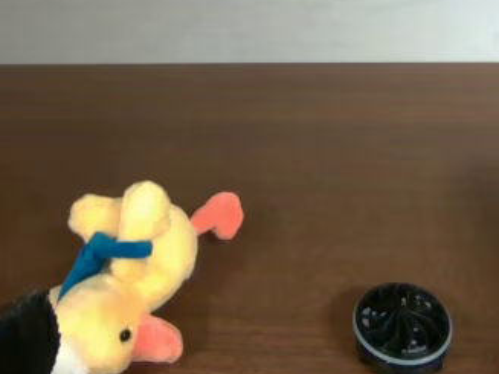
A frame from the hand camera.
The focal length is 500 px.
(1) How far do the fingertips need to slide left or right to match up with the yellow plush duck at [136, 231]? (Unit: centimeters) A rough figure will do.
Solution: 9cm left.
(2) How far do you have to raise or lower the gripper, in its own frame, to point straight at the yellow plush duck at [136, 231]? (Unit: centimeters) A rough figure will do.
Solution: 9cm down.
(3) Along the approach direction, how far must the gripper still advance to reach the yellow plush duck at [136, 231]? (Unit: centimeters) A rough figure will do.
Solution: Approximately 16cm.
